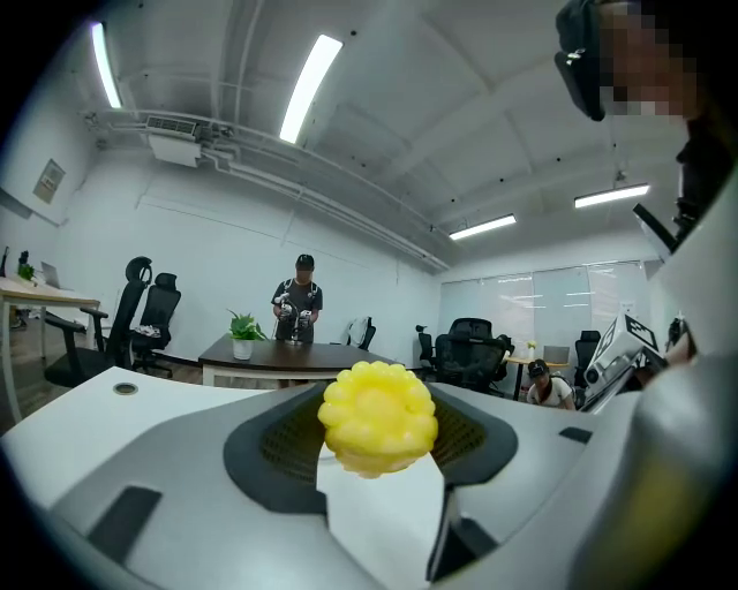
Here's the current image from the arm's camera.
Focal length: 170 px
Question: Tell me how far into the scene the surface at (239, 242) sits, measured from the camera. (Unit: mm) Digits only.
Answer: 2280

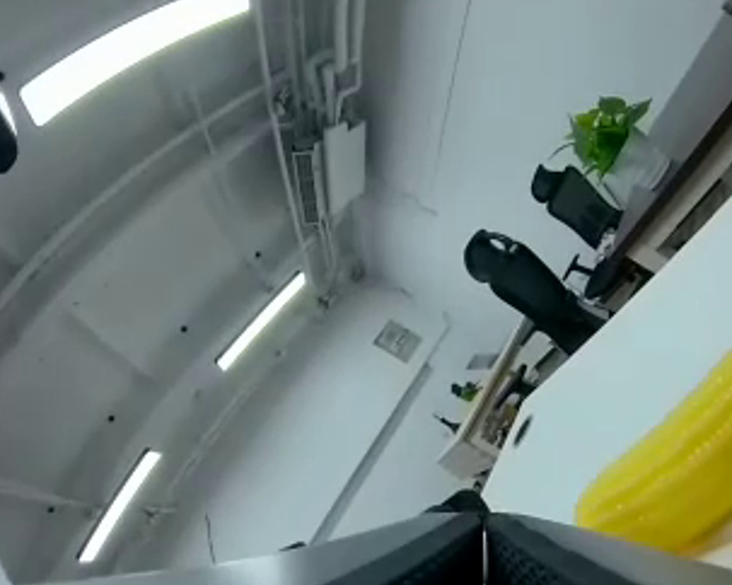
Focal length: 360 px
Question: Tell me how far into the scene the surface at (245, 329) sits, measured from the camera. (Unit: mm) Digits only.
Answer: 3673

